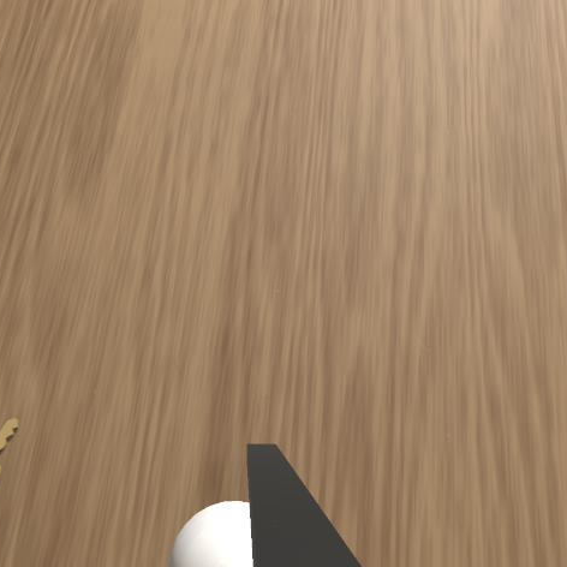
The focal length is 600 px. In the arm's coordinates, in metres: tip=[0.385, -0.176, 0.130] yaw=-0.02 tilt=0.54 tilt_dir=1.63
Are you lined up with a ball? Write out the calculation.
Ball: at (214, 543)
Going straight down, the gripper lands at: (193, 490)
Offset right in the picture ≈ 0.013 m
Offset up in the picture ≈ -0.022 m
Picture right, in the arm's axes = (cos(yaw), sin(yaw)) = (cos(-0.02), sin(-0.02)) = (1.000, -0.020)
Picture up, in the arm's axes = (-sin(yaw), cos(yaw)) = (0.020, 1.000)
Move = offset right × picture right + offset up × picture up = 0.013 × (1.000, -0.020) + (-0.022) × (0.020, 1.000) = (0.013, -0.022) m
New position = tip + move = (0.385, -0.176) + (0.013, -0.022) = (0.398, -0.198) m
Length of the move = √(0.013² + (-0.022)²) = 0.026 m
Lined up (within 0.02 m)? 0.026 ≥ 0.02, so no
